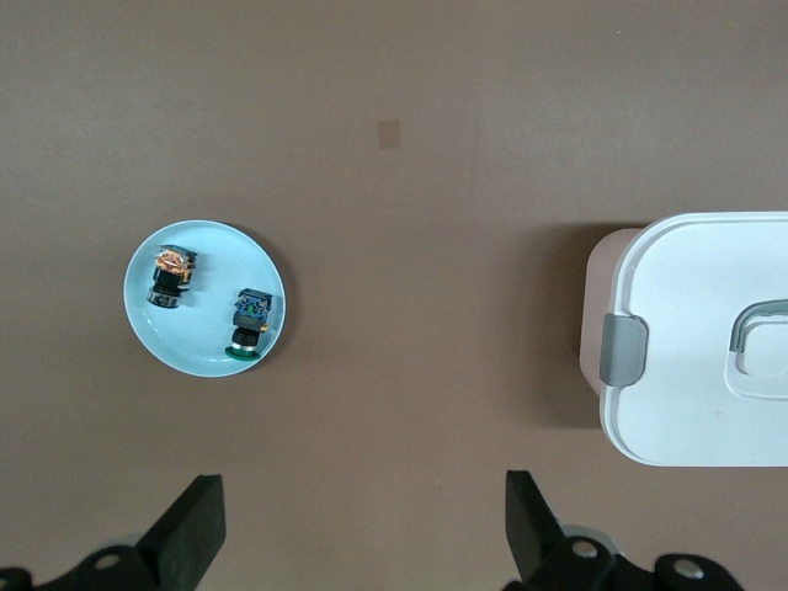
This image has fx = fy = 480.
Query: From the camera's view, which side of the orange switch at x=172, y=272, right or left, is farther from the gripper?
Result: left
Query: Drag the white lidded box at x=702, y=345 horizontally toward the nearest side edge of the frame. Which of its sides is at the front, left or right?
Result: right
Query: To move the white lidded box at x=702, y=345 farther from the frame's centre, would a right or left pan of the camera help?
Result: left
